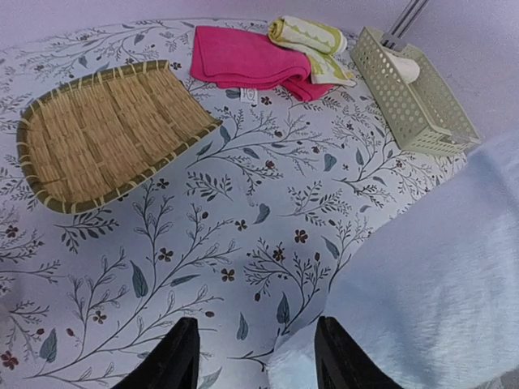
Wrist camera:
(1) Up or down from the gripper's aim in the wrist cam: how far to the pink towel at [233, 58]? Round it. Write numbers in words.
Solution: Ten centimetres up
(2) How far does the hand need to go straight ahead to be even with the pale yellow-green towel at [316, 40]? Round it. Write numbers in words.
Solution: Forty-one centimetres
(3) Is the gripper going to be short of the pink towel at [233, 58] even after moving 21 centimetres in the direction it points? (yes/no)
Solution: Yes
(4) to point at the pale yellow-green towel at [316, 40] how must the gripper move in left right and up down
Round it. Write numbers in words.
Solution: Ten centimetres to the right, fourteen centimetres up
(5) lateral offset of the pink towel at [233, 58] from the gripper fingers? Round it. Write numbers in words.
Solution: Four centimetres to the left
